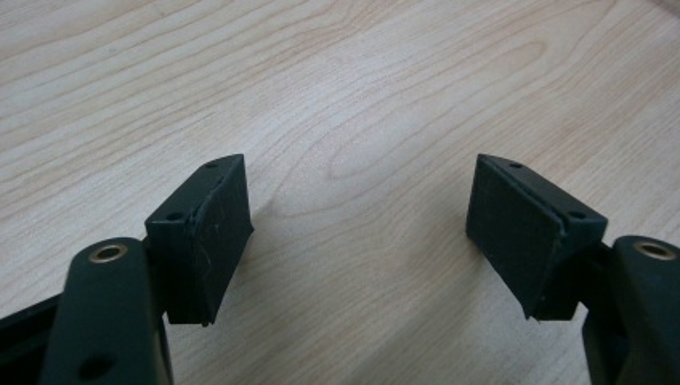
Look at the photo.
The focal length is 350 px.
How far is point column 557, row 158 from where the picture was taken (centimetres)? roughly 11.7cm
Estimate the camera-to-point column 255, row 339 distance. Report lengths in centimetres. roughly 9.1cm
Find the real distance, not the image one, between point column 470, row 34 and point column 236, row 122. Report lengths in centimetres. roughly 9.9cm
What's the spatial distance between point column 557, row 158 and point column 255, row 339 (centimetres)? roughly 11.1cm
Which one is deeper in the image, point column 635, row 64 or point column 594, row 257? point column 635, row 64
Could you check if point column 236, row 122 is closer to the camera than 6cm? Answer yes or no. no
